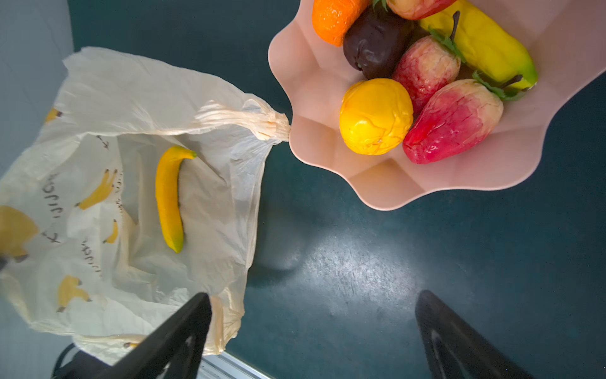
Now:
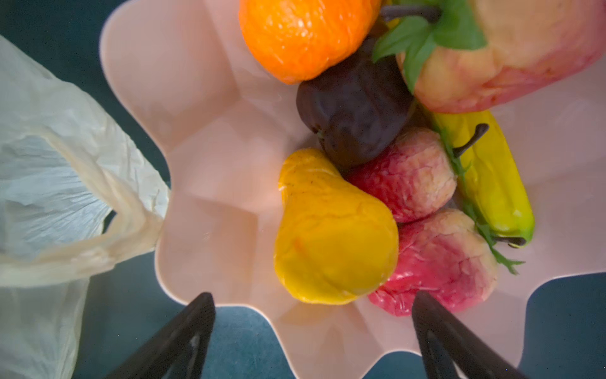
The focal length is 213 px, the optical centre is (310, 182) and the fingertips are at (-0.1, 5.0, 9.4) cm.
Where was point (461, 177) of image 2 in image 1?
[459, 54]
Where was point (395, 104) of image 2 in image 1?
[391, 26]
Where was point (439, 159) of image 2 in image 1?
[431, 46]
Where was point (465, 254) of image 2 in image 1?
[461, 94]
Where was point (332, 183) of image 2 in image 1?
[365, 83]
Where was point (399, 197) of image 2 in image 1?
[413, 81]
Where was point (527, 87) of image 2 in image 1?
out of view
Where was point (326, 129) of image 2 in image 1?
[357, 55]
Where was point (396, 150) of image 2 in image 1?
[405, 55]
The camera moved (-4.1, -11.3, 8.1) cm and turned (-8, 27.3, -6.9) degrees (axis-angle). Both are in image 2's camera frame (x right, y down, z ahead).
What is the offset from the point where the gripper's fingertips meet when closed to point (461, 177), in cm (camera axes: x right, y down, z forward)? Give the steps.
Same point in image 1: (459, 54)
Lens distortion: small, but non-square pixels can throw off triangulation
Depth by eye ≈ 12.0 cm
Right of the camera = (x - centre x) * depth / focal length = (461 - 310) * 12.0 / 213 = 8.5 cm
Down from the camera = (y - centre y) * depth / focal length = (177 - 182) * 12.0 / 213 = -0.3 cm
From the fingertips = (right, down, depth) - fingertips = (8.5, -0.3, 12.0) - (-0.1, 5.0, 9.4) = (8.6, -5.3, 2.6) cm
Would closing now pinch that exact spot? no
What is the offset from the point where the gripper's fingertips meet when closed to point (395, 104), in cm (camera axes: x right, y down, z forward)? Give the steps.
Same point in image 1: (391, 26)
Lens distortion: small, but non-square pixels can throw off triangulation
Depth by eye ≈ 9.7 cm
Right of the camera ≈ 3.9 cm
Down from the camera ≈ -3.3 cm
From the fingertips = (right, down, depth) - fingertips = (3.9, -3.3, 9.7) - (-0.1, 5.0, 9.4) = (4.0, -8.3, 0.3) cm
Would closing now pinch that exact spot? no
